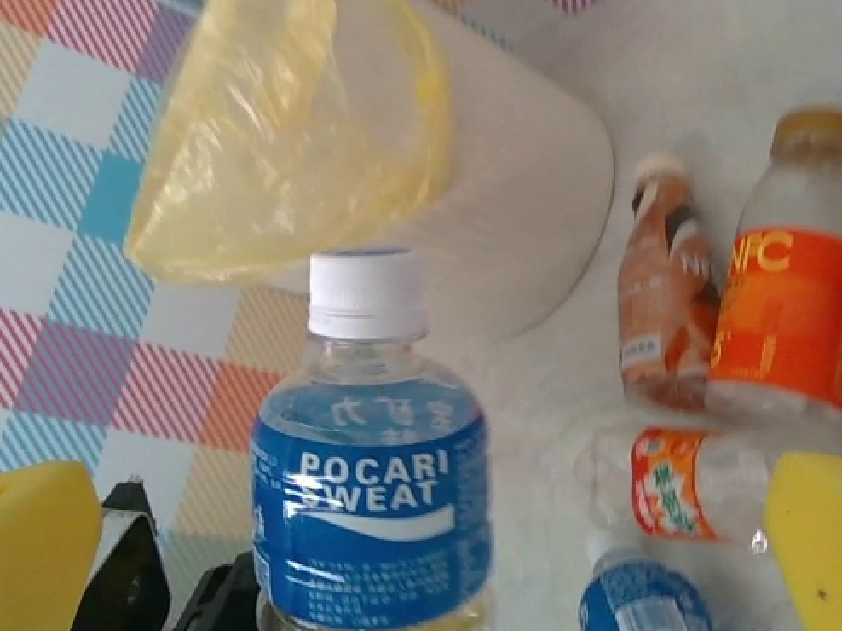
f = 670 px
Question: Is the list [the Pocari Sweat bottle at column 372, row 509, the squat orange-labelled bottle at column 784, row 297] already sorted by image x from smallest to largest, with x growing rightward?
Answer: yes

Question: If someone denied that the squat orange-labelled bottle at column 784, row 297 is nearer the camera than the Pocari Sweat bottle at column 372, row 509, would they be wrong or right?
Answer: right

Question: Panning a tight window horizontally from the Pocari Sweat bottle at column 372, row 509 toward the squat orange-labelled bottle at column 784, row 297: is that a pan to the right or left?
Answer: right

